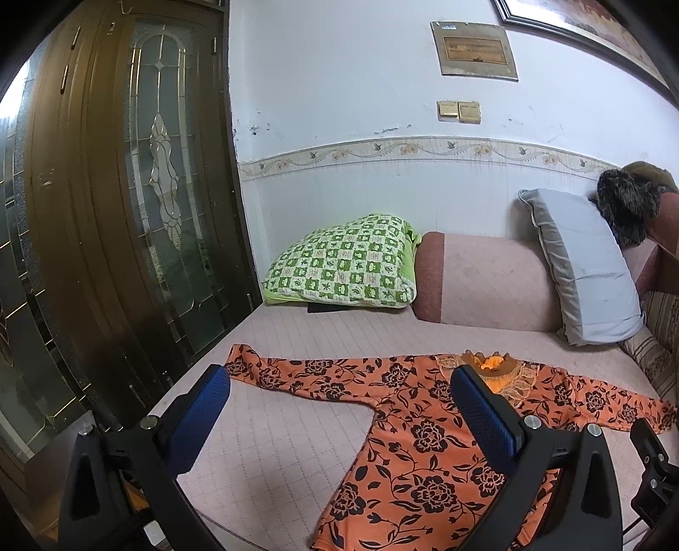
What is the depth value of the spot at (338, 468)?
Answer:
The camera is separated from the spot at (338, 468) by 35.5 cm.
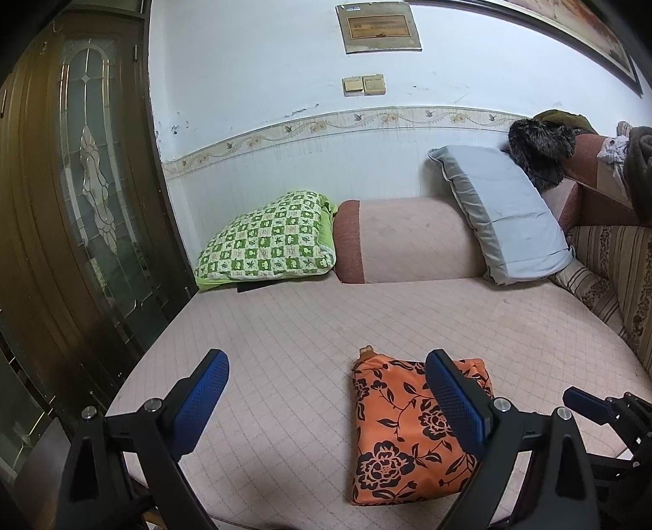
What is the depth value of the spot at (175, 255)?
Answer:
The camera is separated from the spot at (175, 255) by 110.4 cm.
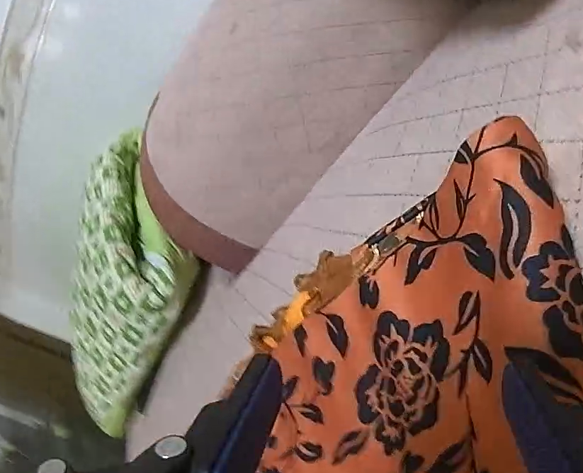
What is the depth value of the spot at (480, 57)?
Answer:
The camera is separated from the spot at (480, 57) by 28.0 cm.
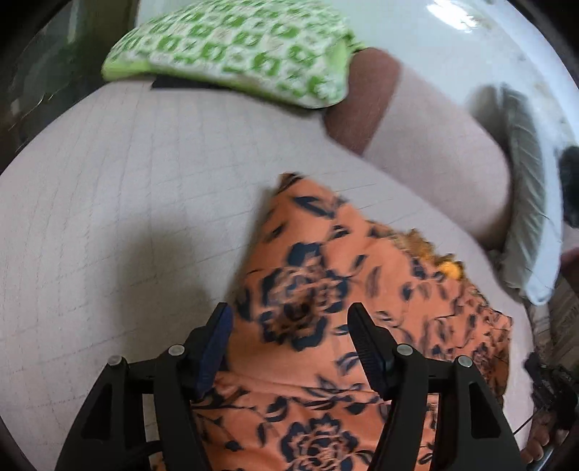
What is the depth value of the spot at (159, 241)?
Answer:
The camera is separated from the spot at (159, 241) by 16.3 cm.
